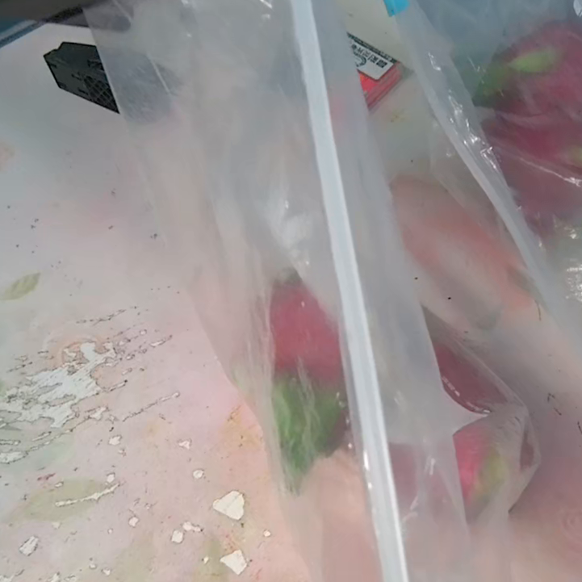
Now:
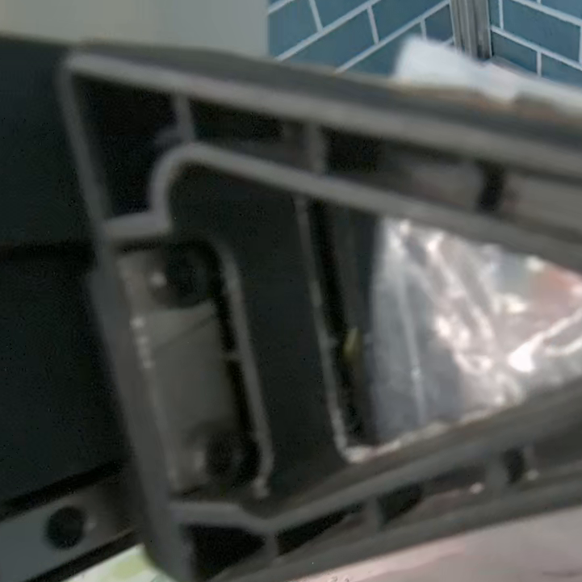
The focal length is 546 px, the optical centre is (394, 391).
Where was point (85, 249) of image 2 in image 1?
out of view
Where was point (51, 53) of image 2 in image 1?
moved
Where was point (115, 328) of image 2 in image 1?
out of view
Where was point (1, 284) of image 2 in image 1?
out of view
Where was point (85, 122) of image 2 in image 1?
moved
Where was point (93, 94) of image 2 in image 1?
moved
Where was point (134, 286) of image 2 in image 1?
out of view
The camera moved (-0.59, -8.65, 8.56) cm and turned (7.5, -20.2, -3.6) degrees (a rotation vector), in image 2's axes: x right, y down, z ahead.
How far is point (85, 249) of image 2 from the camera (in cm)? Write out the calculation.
In image 1: out of view, so can't triangulate
Depth ≈ 6.8 cm
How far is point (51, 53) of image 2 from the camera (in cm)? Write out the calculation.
In image 1: it moved, so can't triangulate
Depth ≈ 6.4 cm
